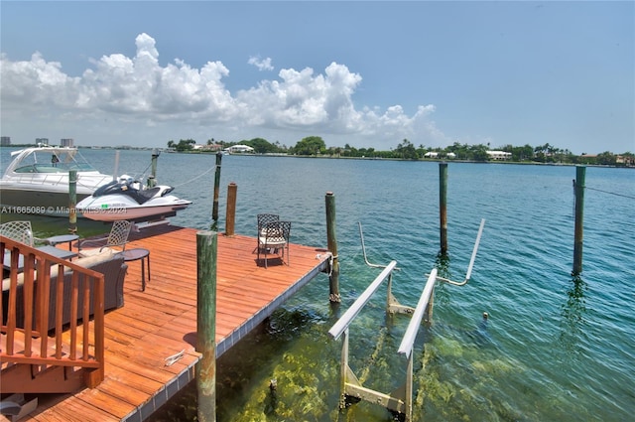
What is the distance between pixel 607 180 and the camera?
2810 inches

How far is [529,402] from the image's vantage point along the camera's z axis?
600 cm

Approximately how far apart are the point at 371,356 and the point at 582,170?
9.08m

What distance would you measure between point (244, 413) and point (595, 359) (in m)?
7.43

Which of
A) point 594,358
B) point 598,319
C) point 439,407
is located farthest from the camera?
point 598,319

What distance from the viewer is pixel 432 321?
8539mm

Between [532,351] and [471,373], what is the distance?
2.08m

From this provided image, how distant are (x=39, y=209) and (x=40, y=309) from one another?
17.6m

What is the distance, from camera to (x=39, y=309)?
3.14m

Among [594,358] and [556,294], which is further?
[556,294]

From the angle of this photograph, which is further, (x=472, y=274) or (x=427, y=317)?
(x=472, y=274)

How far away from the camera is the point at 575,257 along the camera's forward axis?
12.1 meters

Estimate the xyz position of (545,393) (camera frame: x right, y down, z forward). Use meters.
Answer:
(4.09, 3.28, 6.29)

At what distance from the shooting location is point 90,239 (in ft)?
31.1

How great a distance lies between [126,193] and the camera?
11.8 meters

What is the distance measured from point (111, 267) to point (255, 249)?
14.2 feet

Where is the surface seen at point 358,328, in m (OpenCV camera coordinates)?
(0.94, 2.69, 8.03)

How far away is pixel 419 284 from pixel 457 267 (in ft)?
9.20

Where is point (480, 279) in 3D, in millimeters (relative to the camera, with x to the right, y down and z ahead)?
(5478, 2298, 11750)

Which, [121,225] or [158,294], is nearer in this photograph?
[158,294]

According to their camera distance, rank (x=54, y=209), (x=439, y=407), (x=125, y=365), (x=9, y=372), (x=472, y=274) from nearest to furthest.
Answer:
(x=9, y=372), (x=125, y=365), (x=439, y=407), (x=472, y=274), (x=54, y=209)

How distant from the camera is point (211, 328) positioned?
4371 millimetres

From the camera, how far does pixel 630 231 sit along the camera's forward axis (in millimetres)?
20312
